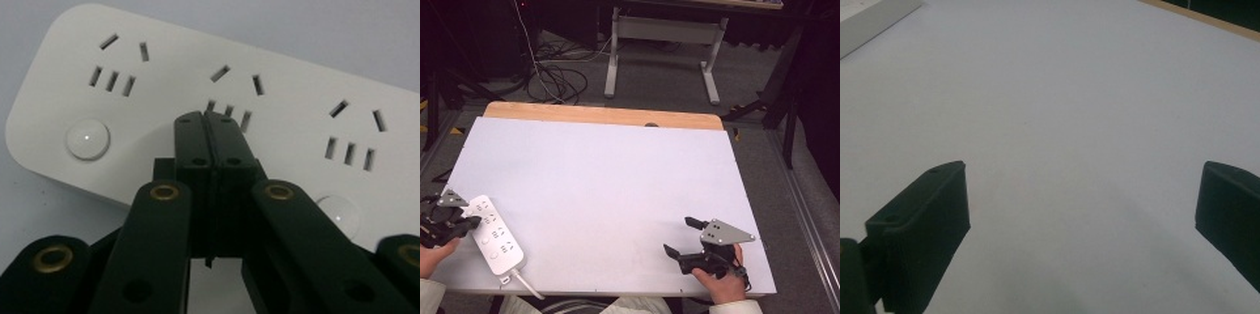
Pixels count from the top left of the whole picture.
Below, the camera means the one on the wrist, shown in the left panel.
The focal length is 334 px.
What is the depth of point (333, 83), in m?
0.117
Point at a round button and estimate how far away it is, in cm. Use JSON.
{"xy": [88, 138], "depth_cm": 11.3}
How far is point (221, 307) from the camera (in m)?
0.127
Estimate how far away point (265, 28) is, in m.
0.157
